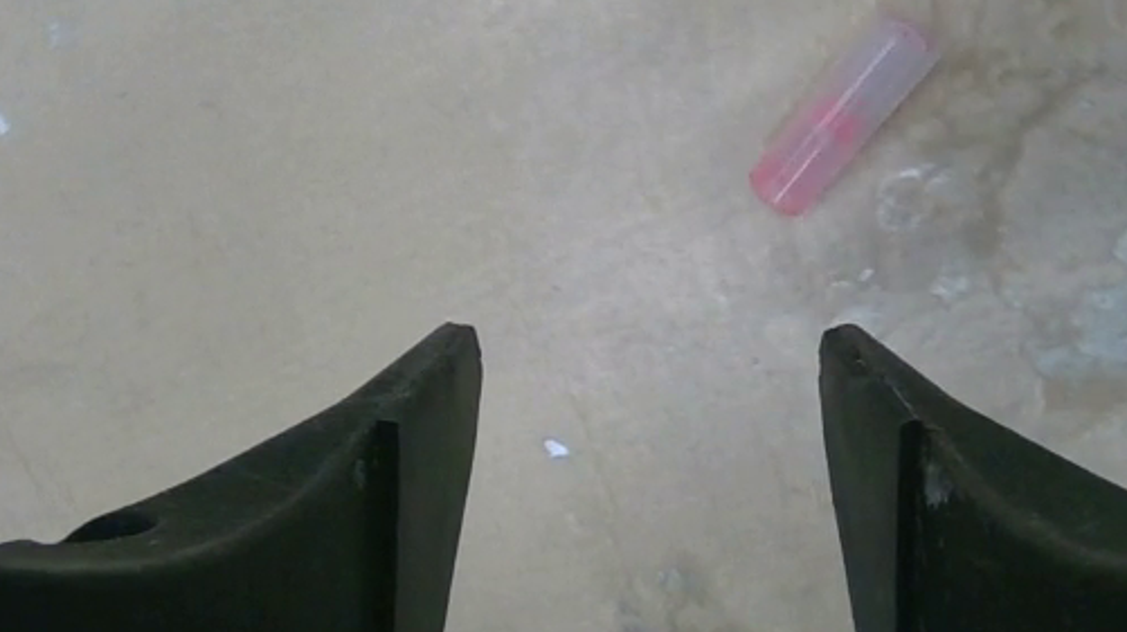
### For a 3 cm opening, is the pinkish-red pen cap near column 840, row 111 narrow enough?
Yes

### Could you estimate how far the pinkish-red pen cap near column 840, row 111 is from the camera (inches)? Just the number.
6.9

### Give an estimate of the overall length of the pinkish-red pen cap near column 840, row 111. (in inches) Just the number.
1.7

